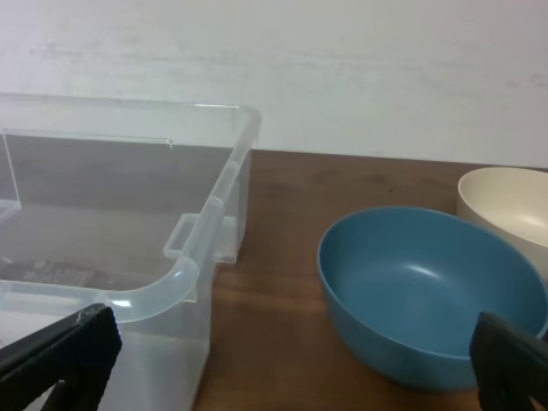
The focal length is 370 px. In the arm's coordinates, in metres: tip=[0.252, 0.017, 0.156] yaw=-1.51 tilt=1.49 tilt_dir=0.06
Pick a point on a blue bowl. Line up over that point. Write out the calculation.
Blue bowl: pixel (418, 270)
Spot straight below the gripper: below the image
Error right in the image ≈ 0.121 m
Error up in the image ≈ 0.214 m
Image right, in the arm's axes = (cos(yaw), sin(yaw)) = (cos(-1.51), sin(-1.51)) = (0.061, -0.998)
Image up, in the arm's axes = (-sin(yaw), cos(yaw)) = (0.998, 0.061)
Move = error right × image right + error up × image up = 0.121 × (0.061, -0.998) + 0.214 × (0.998, 0.061) = (0.221, -0.108) m
Target = tip + move = (0.252, 0.017) + (0.221, -0.108) = (0.473, -0.091) m
Distance to move = √(0.221² + (-0.108)²) = 0.246 m
Lined up before moving (within 0.02 m)? 0.246 ≥ 0.02, so no
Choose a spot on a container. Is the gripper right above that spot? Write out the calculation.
Container: pixel (88, 187)
Spot straight below the gripper: below the image
Error right in the image ≈ -0.236 m
Error up in the image ≈ 0.316 m
Image right, in the arm's axes = (cos(yaw), sin(yaw)) = (cos(-1.51), sin(-1.51)) = (0.061, -0.998)
Image up, in the arm's axes = (-sin(yaw), cos(yaw)) = (0.998, 0.061)
Move = error right × image right + error up × image up = -0.236 × (0.061, -0.998) + 0.316 × (0.998, 0.061) = (0.301, 0.255) m
Target = tip + move = (0.252, 0.017) + (0.301, 0.255) = (0.553, 0.272) m
Distance to move = √(0.301² + 0.255²) = 0.394 m
Lined up (within 0.02 m)? 0.394 ≥ 0.02, so no
